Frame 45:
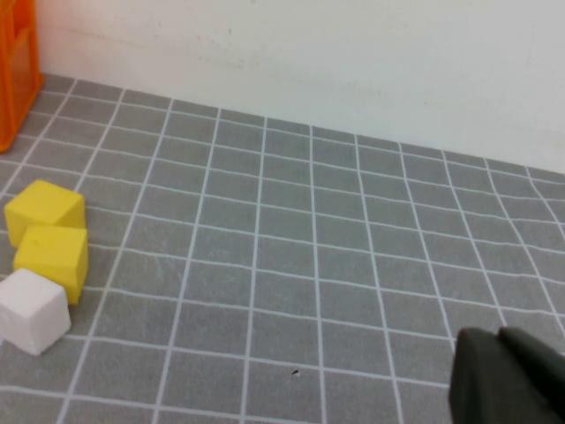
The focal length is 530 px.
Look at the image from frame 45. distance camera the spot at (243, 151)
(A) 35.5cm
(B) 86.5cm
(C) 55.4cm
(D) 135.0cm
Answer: C
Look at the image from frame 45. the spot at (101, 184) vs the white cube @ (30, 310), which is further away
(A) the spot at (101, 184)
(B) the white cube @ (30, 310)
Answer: A
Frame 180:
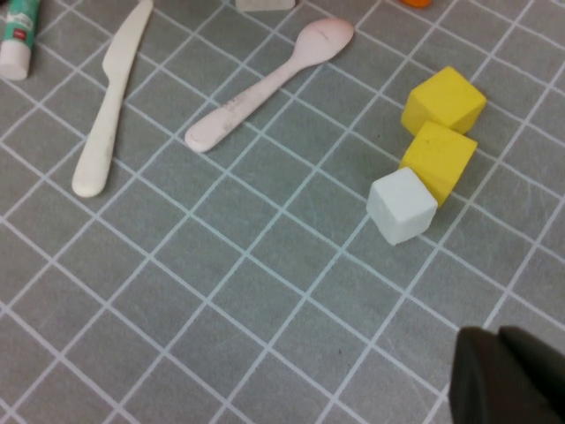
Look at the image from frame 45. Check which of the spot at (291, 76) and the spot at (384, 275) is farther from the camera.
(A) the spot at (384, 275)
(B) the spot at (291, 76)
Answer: B
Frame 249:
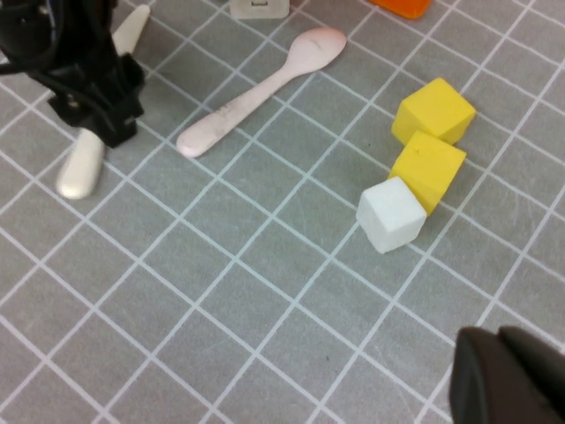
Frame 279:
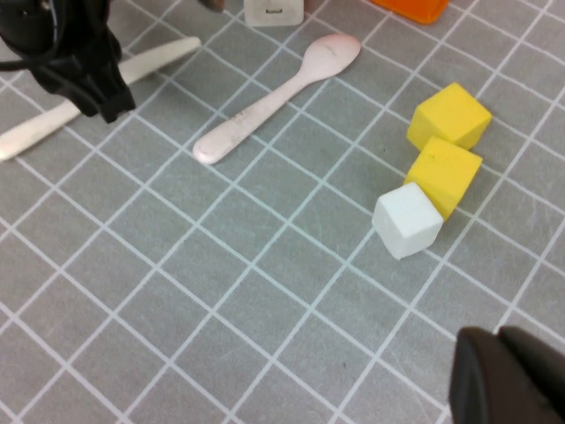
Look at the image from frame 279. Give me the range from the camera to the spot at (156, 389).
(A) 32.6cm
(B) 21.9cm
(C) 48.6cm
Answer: A
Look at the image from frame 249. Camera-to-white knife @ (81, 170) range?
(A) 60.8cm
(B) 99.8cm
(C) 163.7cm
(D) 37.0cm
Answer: D
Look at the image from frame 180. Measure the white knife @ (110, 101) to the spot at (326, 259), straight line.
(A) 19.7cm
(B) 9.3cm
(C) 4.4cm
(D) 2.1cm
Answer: A
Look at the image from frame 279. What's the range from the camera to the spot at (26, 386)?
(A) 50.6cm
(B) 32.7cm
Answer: B
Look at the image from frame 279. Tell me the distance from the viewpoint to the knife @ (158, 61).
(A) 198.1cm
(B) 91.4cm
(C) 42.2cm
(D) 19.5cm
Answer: C
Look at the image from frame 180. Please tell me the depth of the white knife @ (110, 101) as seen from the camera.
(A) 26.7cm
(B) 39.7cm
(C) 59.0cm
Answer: B
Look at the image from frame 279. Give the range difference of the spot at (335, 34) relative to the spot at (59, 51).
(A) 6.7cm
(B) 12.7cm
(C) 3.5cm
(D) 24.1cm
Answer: B
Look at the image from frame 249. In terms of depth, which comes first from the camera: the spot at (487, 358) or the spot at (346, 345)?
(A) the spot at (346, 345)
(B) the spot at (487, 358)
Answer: B
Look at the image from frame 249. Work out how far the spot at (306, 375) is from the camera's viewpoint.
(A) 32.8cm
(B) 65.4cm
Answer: A
